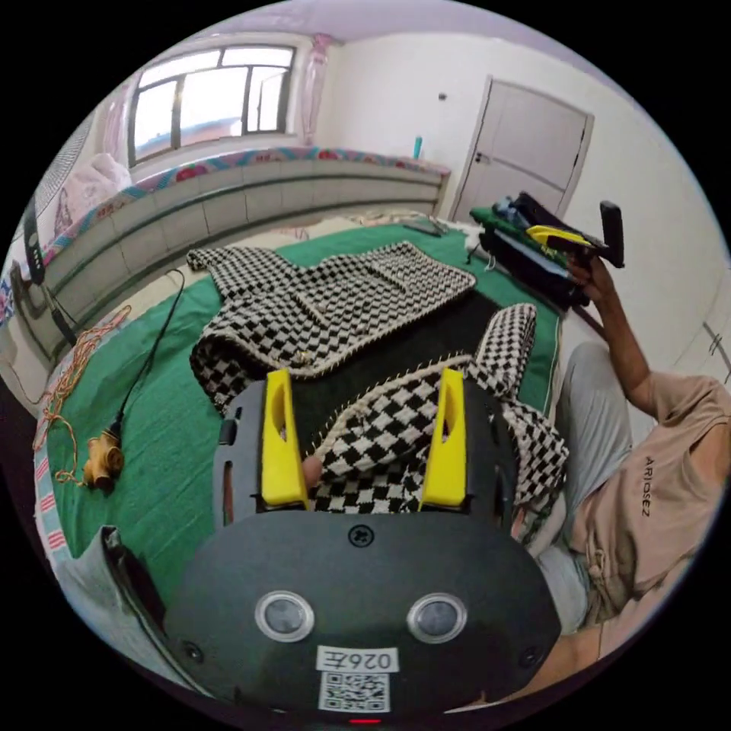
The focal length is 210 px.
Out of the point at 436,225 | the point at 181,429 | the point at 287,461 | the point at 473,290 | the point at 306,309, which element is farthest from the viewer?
the point at 436,225

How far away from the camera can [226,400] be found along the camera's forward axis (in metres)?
0.236

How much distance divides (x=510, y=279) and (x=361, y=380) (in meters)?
0.712

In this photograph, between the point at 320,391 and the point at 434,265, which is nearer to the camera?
the point at 320,391

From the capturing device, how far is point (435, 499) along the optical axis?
0.206 ft

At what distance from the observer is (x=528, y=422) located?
196mm

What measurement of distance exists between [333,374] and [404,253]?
0.447 meters

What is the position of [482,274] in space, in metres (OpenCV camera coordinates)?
(0.376, -0.323, 0.605)

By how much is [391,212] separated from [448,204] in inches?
61.08

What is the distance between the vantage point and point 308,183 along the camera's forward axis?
0.935 metres

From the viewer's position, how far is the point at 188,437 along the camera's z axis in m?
0.214

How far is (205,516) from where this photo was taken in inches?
6.62

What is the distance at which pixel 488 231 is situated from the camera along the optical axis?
1.982 ft

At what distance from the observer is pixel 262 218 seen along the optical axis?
35.82 inches

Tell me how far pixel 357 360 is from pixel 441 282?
32.2 centimetres

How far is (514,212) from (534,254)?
0.515 ft

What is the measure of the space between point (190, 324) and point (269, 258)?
235 millimetres

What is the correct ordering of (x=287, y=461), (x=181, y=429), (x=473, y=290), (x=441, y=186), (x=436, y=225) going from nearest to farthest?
(x=287, y=461) → (x=181, y=429) → (x=473, y=290) → (x=436, y=225) → (x=441, y=186)

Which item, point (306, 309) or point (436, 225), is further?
point (436, 225)

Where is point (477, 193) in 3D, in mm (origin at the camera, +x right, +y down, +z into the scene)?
(1104, -1823, 1546)

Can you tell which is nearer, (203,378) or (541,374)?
(203,378)

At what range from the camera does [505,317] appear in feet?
1.292

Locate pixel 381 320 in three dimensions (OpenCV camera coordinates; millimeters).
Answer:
(24, -91, 370)
